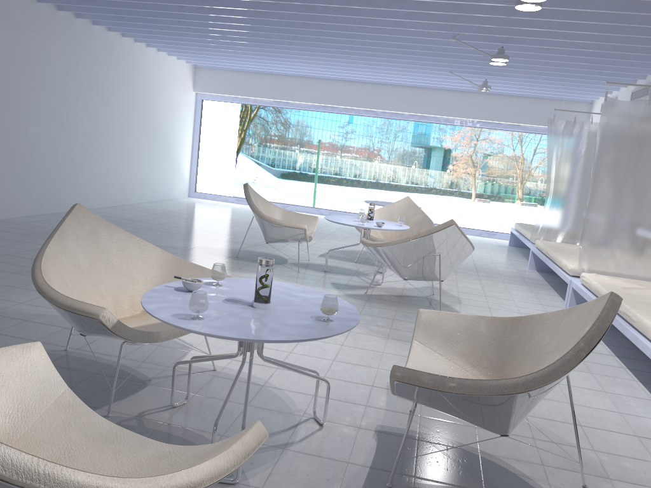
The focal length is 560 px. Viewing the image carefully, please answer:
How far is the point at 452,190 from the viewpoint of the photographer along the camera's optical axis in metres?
11.6

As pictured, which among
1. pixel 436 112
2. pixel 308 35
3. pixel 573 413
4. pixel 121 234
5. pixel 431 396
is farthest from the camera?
pixel 436 112

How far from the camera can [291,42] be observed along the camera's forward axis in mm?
7291

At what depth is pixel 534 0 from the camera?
3.61 metres

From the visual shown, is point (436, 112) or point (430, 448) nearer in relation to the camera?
point (430, 448)

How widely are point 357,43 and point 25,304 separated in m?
4.85

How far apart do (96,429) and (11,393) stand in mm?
255

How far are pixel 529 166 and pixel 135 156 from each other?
7.44 meters

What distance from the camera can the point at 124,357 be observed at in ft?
9.38

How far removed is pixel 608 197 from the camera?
4.76 metres

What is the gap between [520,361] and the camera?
2.31 metres

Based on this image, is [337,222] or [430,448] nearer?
[430,448]

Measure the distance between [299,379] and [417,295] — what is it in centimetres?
235

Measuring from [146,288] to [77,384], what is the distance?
1.85ft

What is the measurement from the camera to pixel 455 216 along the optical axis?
38.3 feet

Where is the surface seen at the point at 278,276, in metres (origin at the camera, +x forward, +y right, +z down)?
(5.09, -0.43, 0.29)

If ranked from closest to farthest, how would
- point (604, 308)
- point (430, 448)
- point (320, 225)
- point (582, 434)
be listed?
point (604, 308) < point (430, 448) < point (582, 434) < point (320, 225)

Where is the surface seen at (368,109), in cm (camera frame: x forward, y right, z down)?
(1009, 77, -241)

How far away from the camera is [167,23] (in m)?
6.86

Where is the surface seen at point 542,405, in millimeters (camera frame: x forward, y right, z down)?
(2867, 1104, 820)

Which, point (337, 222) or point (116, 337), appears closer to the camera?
point (116, 337)

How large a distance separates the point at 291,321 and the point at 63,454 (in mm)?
813

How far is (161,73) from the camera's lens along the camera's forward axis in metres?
9.34
